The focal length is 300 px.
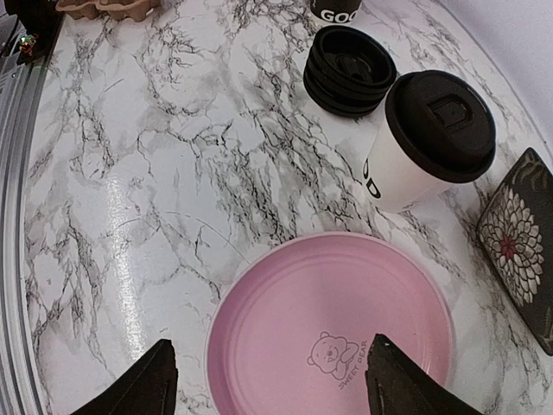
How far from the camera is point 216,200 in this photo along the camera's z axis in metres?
0.266

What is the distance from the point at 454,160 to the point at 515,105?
0.353m

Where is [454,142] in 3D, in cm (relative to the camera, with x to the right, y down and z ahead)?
(11.0, -3.8, 15.1)

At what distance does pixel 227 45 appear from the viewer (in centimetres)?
34.1

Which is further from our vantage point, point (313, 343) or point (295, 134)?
point (295, 134)

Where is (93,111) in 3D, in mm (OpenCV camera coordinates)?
(-209, -111, 300)

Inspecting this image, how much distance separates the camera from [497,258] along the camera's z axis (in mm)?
239

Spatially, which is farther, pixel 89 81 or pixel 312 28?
pixel 312 28

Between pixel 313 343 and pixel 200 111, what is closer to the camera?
pixel 313 343

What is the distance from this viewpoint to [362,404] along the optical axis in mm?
201

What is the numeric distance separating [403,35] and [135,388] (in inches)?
19.54

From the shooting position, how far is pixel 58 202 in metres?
0.259

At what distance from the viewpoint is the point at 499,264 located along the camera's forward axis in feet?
0.774

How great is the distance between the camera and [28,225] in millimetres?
249

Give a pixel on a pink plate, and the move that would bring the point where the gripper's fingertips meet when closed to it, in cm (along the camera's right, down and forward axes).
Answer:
(333, 333), offset (5.0, 5.2, 13.0)

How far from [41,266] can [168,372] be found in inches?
9.70

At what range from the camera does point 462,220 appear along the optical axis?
0.267 meters

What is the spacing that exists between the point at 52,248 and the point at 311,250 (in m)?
0.251
